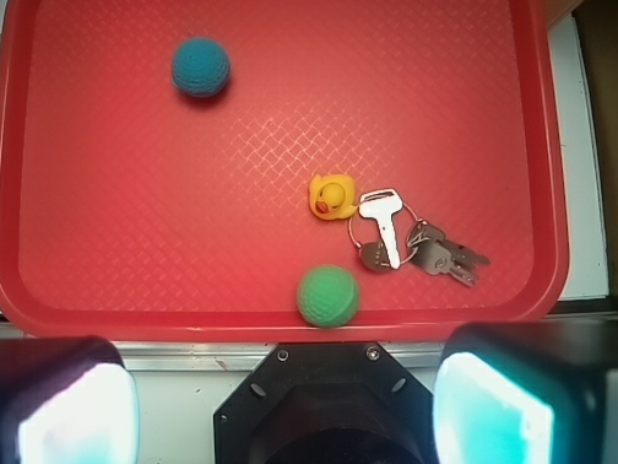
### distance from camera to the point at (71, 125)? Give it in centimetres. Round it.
Looks like 29 centimeters.

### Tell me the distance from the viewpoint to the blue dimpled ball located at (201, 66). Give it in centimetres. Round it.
The camera is 26 centimeters from the blue dimpled ball located at (201, 66).

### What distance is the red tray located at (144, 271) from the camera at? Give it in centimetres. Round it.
29 centimeters, roughly.

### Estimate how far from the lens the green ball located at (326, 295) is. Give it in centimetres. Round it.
The green ball located at (326, 295) sits about 26 centimeters away.

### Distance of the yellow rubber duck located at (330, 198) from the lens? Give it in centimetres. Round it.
It's 27 centimeters away.

